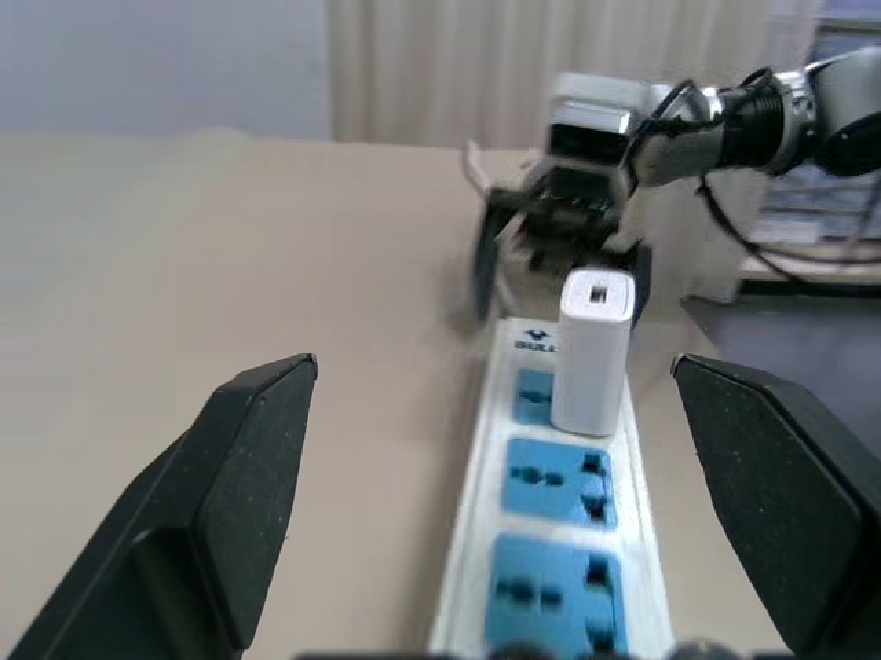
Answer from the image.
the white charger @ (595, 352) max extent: 7 cm
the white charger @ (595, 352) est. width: 2 cm
